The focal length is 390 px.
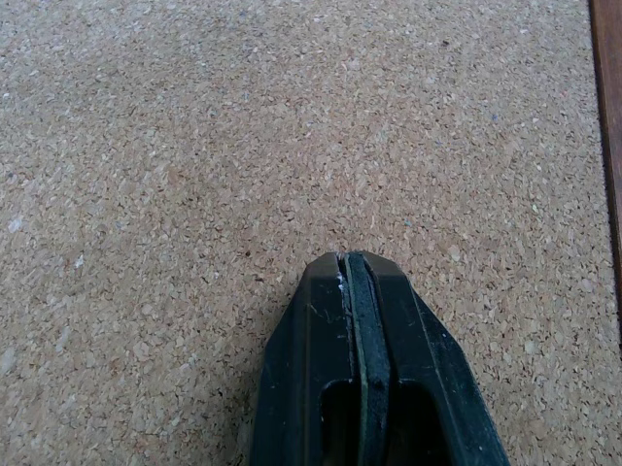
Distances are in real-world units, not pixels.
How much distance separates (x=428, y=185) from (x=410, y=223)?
0.015m

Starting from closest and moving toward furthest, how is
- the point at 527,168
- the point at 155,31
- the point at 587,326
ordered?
the point at 587,326
the point at 527,168
the point at 155,31

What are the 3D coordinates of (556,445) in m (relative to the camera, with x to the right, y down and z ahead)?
(0.057, 0.050, 0.089)

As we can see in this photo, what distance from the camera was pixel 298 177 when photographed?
117mm

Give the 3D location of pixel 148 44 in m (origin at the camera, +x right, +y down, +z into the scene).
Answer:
(-0.060, -0.070, 0.140)

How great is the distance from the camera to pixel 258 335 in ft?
0.319

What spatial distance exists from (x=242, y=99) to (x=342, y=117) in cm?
3.4

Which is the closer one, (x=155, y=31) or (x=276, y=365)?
(x=276, y=365)

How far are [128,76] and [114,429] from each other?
0.368 ft

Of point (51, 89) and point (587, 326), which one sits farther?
point (51, 89)

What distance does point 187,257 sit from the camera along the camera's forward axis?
10.6 centimetres

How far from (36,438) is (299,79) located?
0.415ft

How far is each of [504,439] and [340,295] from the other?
0.057 m

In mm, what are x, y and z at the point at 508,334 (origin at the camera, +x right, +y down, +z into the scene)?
(51, 26, 99)

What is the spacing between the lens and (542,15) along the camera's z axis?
5.97 inches

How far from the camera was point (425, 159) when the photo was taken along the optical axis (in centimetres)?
12.1

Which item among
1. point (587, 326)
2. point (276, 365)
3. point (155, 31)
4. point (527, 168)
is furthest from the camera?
point (155, 31)

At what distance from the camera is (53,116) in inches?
4.92

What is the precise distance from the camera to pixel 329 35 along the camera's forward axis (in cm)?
14.4

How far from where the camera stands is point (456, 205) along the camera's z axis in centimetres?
11.5

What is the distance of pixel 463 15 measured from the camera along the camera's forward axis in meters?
0.150

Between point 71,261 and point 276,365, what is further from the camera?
point 71,261

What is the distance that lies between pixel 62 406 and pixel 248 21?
139 mm
